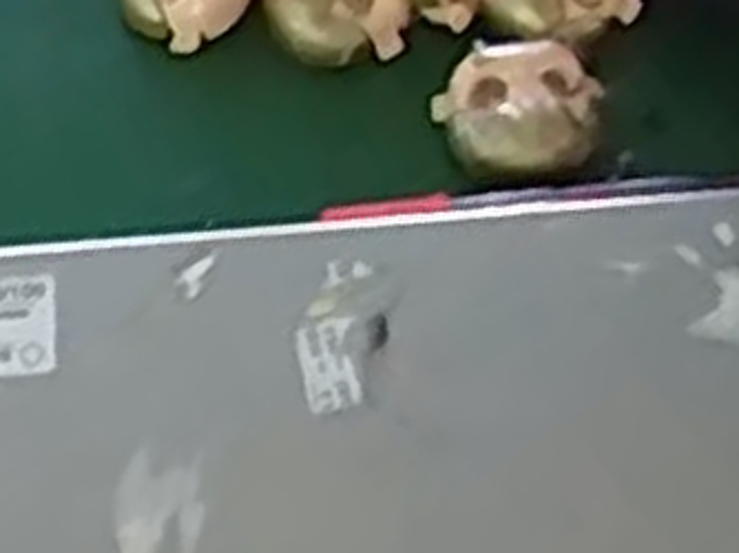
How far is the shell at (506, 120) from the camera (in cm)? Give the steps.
Endpoints: (430, 111), (602, 111)
Physical size: about 5.4 cm
Size in pixels = 602 - 430 = 172 px
Focal length: about 1730 px
Depth = focal length * physical size / size in pixels = 1730 * 5.4 / 172 = 54.3 cm
